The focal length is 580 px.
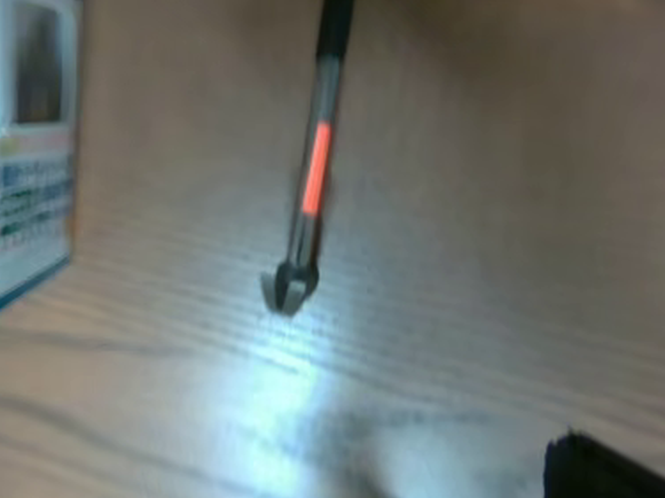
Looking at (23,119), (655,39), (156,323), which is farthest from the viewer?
(156,323)

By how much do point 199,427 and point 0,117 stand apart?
175mm

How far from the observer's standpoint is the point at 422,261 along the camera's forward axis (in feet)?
0.86

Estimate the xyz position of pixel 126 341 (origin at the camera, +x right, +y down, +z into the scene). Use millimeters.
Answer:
(-103, 46, 276)

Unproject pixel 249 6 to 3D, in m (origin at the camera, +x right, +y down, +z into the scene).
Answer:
(-0.035, -0.102, 0.241)

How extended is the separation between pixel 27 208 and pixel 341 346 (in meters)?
0.15

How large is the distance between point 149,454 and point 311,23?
22.4 cm

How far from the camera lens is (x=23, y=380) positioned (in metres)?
0.28

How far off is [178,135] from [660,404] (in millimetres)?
247

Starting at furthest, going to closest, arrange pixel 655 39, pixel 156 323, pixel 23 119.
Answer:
1. pixel 156 323
2. pixel 655 39
3. pixel 23 119

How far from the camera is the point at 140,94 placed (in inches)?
9.81

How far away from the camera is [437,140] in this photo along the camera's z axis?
25.2 centimetres

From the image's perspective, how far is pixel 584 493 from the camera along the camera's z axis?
0.09 metres

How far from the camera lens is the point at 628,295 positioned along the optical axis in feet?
0.87

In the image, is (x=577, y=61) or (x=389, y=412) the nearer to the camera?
(x=577, y=61)

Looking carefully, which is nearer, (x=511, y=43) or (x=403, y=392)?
(x=511, y=43)

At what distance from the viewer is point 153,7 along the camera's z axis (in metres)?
0.24

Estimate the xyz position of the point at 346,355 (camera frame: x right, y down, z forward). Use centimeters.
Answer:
(0.6, 5.0, 27.4)

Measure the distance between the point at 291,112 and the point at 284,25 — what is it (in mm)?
36

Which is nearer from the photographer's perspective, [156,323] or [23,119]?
[23,119]

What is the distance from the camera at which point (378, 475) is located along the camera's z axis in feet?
0.94

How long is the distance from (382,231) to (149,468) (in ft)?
0.57

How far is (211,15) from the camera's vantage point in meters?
0.24
